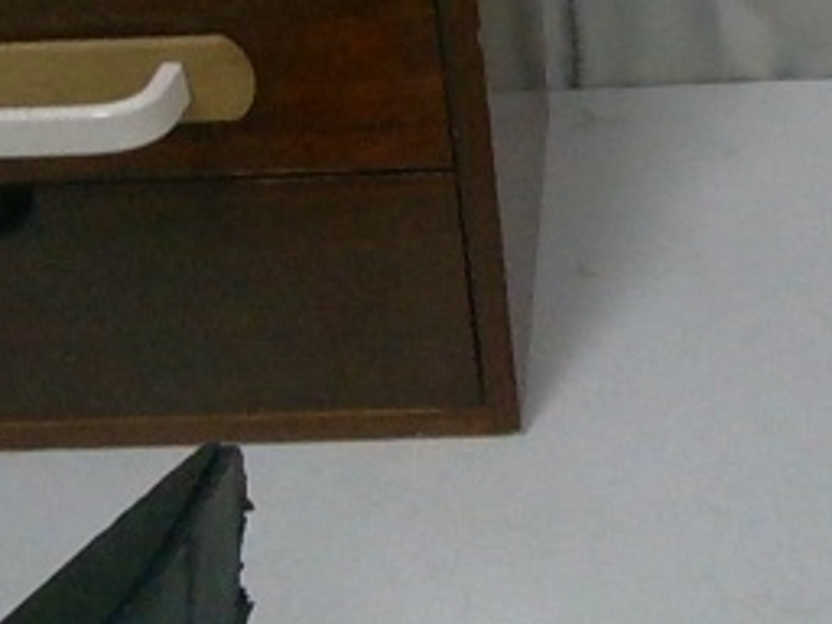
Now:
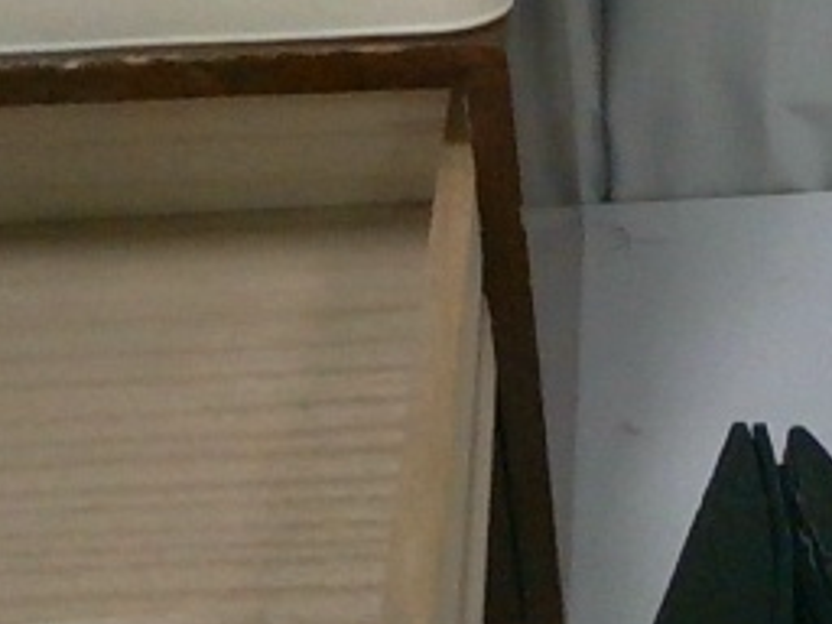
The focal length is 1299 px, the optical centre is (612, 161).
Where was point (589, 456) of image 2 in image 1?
[552, 306]
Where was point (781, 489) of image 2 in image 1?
on the gripper
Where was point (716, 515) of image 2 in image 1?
on the gripper
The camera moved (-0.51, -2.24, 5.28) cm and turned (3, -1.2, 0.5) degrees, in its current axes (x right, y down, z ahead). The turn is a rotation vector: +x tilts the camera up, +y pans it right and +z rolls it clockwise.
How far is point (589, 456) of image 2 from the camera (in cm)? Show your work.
Match in image 1: (552, 306)
Lens distortion: small
Corrected for the turn = (552, 306) rotated by (-3, 1.2, -0.5) degrees = (580, 376)
Shift in y = 376 − 456 = -80 px
Pixels from centre = 376 − 161 = 215 px
Depth = (focal length × move down − pixels from centre × move ahead) / shift = (1299 × (-2.24) − 215 × 5.28) / (-80) = (-2909.76 − 1135.2) / (-80) = -4044.96 / (-80) = 50.6 cm
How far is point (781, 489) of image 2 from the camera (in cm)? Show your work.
Match in image 1: it moves with the camera, so can't triangulate
Depth ≈ 8.8 cm
